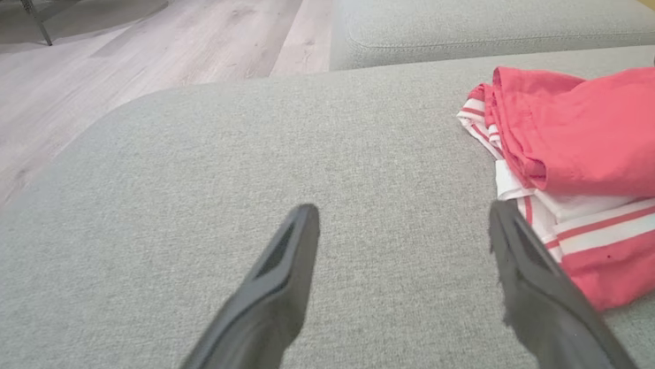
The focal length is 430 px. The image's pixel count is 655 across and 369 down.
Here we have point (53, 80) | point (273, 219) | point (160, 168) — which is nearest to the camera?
point (273, 219)

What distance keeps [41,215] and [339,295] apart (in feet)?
0.779

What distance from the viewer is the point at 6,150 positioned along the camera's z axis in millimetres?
1247

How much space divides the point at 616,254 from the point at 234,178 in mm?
242

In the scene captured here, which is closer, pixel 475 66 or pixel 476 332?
pixel 476 332

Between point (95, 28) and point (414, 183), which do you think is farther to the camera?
point (95, 28)

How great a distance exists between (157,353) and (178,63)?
1603mm

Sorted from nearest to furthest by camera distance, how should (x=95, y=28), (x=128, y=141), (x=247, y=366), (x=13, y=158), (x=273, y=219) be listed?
(x=247, y=366) → (x=273, y=219) → (x=128, y=141) → (x=13, y=158) → (x=95, y=28)

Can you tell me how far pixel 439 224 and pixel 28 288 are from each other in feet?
0.774

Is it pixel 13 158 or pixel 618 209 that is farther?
pixel 13 158

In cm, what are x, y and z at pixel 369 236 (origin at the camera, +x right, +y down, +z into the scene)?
(2.5, 3.0, 24.7)

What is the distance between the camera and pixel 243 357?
0.232 feet

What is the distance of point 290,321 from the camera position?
0.279 ft

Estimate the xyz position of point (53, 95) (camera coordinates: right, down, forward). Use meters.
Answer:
(-0.877, -0.290, 1.529)

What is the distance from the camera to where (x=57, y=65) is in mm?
1769

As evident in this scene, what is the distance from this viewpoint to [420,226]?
24.6 centimetres

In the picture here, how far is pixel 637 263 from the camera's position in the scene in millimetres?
186

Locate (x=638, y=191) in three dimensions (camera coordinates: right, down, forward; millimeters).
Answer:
(156, 4, 193)

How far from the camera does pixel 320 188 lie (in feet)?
0.944

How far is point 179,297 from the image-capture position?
0.781 feet

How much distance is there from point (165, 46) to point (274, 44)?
17.45 inches

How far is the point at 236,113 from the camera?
406 mm

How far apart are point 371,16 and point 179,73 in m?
1.040
